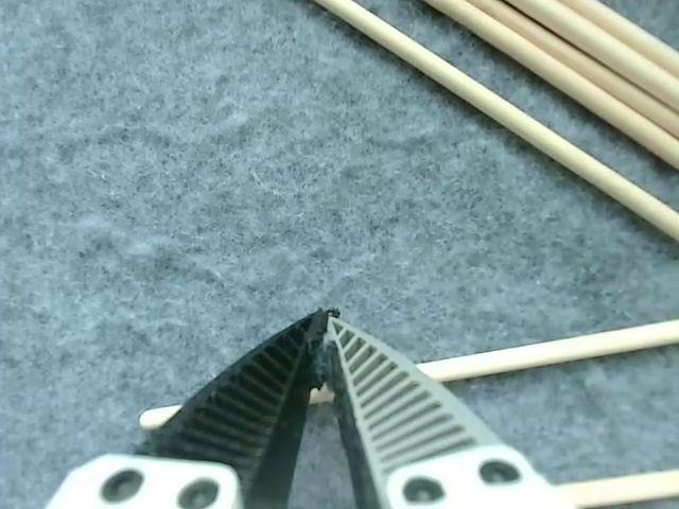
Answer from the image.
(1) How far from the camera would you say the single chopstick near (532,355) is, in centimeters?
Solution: I'd estimate 12.3 centimeters.
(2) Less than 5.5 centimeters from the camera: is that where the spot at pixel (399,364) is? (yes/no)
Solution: No.
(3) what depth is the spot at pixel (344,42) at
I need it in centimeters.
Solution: The spot at pixel (344,42) sits about 14.0 centimeters away.
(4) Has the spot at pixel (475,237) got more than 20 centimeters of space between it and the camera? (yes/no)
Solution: No.
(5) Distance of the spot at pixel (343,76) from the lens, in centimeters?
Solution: That's 13.9 centimeters.
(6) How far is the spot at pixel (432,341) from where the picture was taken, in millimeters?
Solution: The camera is 130 millimeters from the spot at pixel (432,341).
